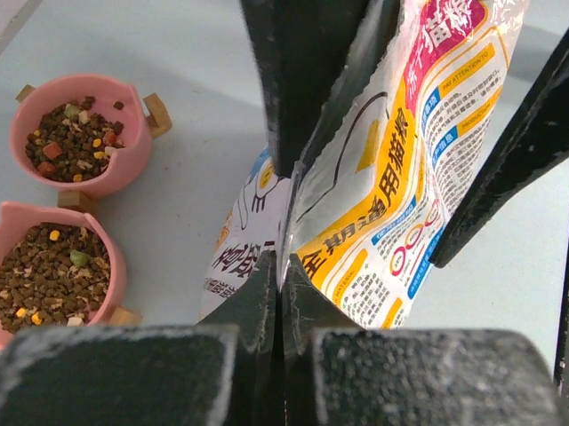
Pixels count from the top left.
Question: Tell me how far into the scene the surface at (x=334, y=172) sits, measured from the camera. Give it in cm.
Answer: 15.1 cm

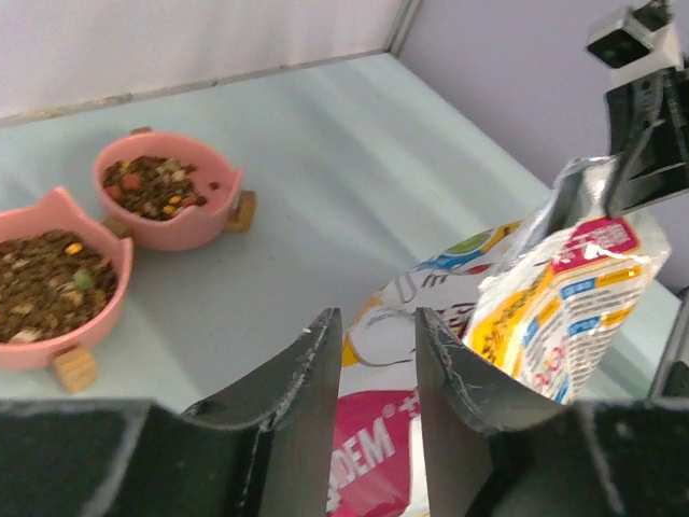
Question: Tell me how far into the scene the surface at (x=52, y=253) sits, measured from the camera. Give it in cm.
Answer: 39.6 cm

